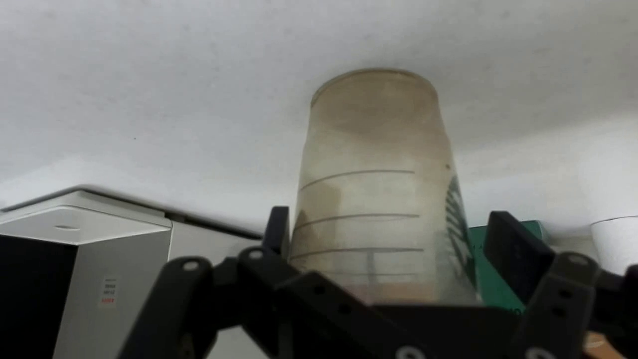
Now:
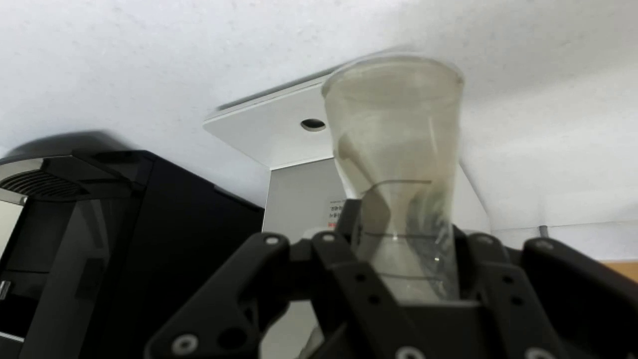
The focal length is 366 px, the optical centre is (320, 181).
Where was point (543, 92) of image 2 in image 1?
[230, 198]
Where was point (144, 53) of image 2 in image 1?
out of view
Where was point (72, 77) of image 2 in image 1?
out of view
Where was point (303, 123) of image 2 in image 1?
[57, 227]
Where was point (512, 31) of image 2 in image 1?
[153, 177]
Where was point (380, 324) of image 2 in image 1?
on the gripper
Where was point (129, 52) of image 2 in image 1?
out of view
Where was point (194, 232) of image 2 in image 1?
[40, 291]
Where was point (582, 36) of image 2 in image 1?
[207, 177]
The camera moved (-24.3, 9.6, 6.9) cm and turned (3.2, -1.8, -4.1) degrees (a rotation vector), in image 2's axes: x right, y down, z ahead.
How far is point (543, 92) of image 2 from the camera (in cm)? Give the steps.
Match in image 1: (230, 198)
Lens distortion: small
With the camera's turn undone = (230, 198) rotated by (-3.2, 1.8, 4.1) degrees = (240, 212)
Disparity in x = 240 - 543 = -303 px
Pixels from centre = 240 - 320 = -80 px
Depth = (focal length * move right - pixels from centre * move ahead) / disparity = (366 * (-24.3) - (-80) * 6.9) / (-303) = (-8893.8 - (-552)) / (-303) = -8341.8 / (-303) = 27.5 cm
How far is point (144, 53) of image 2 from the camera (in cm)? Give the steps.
Match in image 1: out of view, so can't triangulate
Estimated depth ≈ 27.3 cm
